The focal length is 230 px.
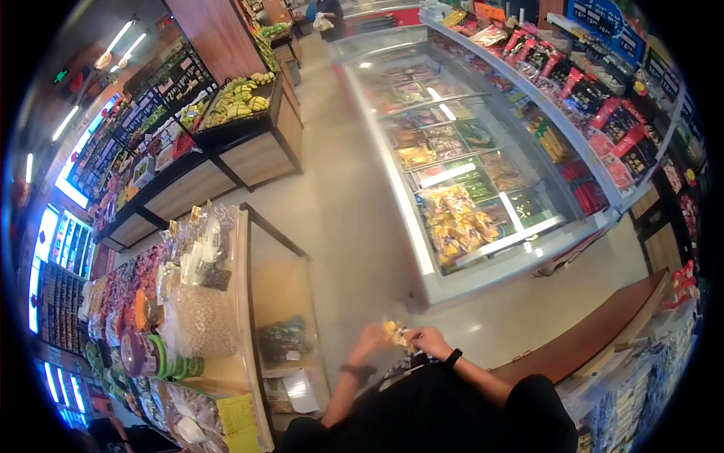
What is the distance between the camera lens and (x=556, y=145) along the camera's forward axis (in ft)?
2.25

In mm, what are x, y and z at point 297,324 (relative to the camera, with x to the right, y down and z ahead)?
(-434, 658, 1423)

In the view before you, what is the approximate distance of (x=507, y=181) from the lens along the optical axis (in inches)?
37.47

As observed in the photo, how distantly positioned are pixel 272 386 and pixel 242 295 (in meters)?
0.72

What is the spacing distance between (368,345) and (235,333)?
0.55 m

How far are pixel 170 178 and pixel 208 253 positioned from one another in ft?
5.65

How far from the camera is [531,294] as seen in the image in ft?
4.72

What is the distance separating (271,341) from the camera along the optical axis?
1.30 meters

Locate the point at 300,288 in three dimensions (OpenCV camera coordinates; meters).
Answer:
(-0.444, 0.446, 1.604)

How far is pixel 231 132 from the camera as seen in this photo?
1.57 metres

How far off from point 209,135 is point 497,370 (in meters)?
2.71

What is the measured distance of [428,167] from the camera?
3.587 ft

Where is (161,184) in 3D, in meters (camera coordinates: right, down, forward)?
(-2.116, -0.442, 1.723)

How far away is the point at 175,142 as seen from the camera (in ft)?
5.23

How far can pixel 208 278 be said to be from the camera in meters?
0.80

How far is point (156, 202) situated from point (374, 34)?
306.0cm

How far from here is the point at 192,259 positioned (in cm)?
79.1
